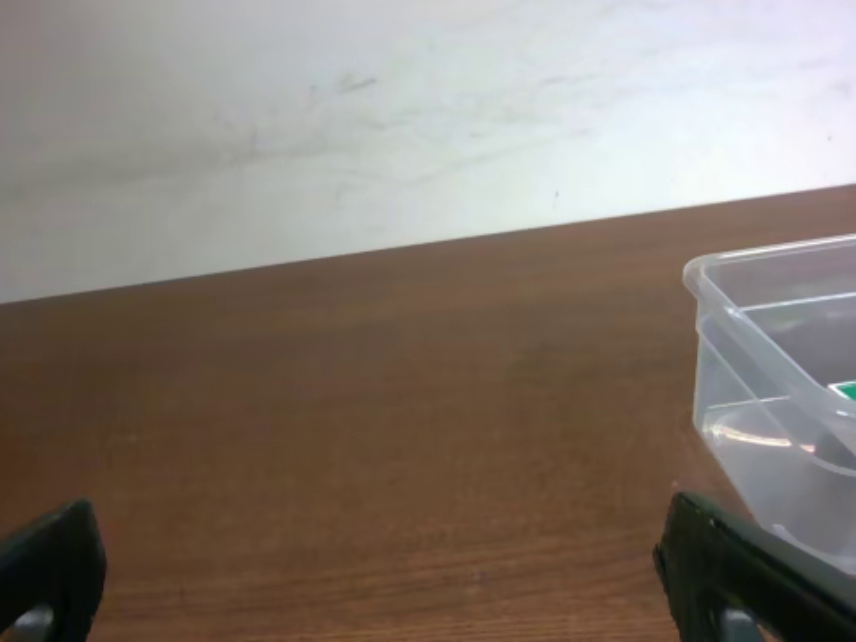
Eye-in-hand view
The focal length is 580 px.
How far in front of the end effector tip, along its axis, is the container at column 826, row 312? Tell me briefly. 20.6 cm more.
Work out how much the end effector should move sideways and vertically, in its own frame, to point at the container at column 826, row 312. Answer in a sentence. The alignment correction needed for the container at column 826, row 312 in the gripper's frame is 23.4 cm to the right and 5.8 cm down.
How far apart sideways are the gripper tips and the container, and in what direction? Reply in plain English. 23.4 cm to the right to line up with the container.
